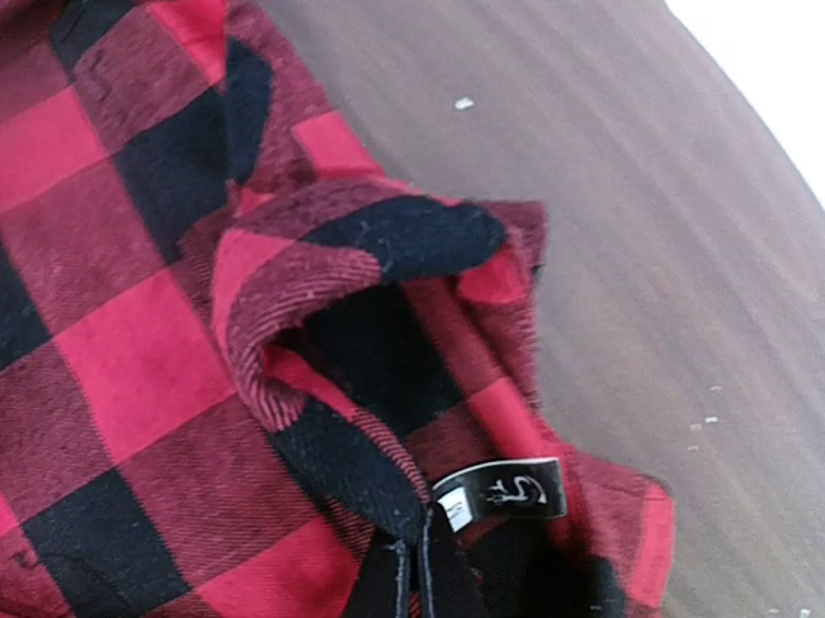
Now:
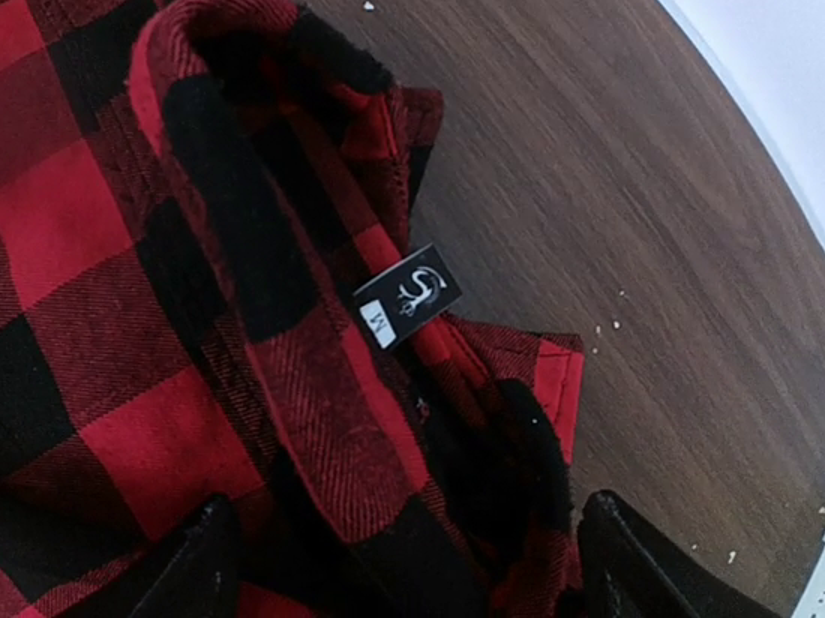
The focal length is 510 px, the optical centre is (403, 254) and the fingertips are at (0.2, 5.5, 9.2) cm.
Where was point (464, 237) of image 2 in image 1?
[577, 355]
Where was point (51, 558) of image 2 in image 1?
out of view
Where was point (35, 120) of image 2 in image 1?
[105, 246]
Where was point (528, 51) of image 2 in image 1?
[622, 144]
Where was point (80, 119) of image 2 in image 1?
[159, 246]
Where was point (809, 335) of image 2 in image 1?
out of view
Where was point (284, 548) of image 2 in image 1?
out of view
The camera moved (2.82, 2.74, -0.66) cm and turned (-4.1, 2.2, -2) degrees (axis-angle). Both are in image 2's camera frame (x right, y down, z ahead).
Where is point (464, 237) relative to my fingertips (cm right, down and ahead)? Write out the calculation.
Same point in image 1: (577, 355)
Lens distortion: too large to triangulate
Depth by eye ≈ 16.1 cm
Right of the camera = (x - centre x) * depth / focal length = (464 - 403) * 16.1 / 510 = 1.9 cm
Down from the camera = (y - centre y) * depth / focal length = (237 - 254) * 16.1 / 510 = -0.5 cm
Offset = (right, down, depth) - fingertips = (1.9, -0.5, 16.1) - (0.2, 5.5, 9.2) = (1.7, -6.0, 6.9) cm
Between the fingers? no
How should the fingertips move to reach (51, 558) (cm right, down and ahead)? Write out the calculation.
Same point in image 1: out of view, so can't triangulate
Depth by eye ≈ 8.8 cm
Right of the camera ≈ -8.6 cm
Down from the camera ≈ 7.4 cm
Offset = (right, down, depth) - fingertips = (-8.6, 7.4, 8.8) - (0.2, 5.5, 9.2) = (-8.8, 1.9, -0.4) cm
Between the fingers? no
